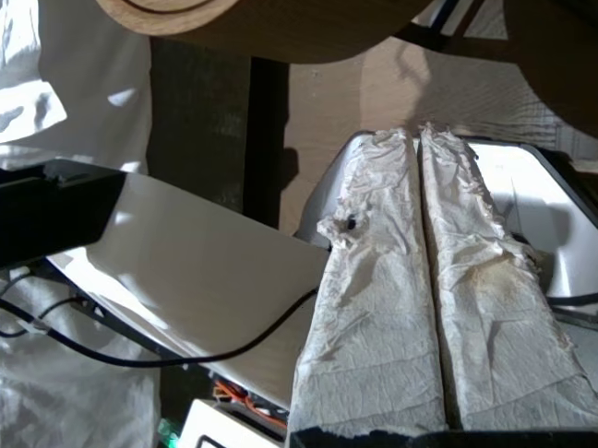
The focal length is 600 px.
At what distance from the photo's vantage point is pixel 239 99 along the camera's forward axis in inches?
43.36

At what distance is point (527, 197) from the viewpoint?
0.613 m

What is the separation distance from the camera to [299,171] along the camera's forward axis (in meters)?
1.188

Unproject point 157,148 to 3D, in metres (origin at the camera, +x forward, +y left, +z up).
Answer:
(1.010, 0.232, 0.127)

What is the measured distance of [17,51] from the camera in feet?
2.635

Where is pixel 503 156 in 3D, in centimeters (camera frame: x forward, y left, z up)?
(63.0, -22.4, 7.5)

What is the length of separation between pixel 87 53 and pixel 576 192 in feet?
2.314

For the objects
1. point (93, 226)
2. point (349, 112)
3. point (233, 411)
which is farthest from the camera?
point (349, 112)

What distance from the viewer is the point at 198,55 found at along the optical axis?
1027 millimetres

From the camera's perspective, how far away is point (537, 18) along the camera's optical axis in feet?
2.636

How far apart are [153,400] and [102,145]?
0.436m

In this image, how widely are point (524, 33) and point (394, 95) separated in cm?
24.9

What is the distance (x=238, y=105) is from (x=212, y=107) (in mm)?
57

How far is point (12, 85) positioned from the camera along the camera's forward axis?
2.708ft

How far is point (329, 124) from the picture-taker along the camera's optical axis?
1.113m

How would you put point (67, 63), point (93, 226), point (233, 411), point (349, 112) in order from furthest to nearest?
point (349, 112), point (67, 63), point (233, 411), point (93, 226)

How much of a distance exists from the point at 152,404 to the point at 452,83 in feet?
2.389

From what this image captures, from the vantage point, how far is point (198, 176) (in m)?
1.076

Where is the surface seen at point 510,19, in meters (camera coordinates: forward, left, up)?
(0.834, -0.313, 0.303)

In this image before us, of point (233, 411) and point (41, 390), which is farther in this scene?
point (41, 390)

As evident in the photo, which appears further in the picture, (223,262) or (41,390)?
(41,390)

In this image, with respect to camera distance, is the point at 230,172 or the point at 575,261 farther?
the point at 230,172

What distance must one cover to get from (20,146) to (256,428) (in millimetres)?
551
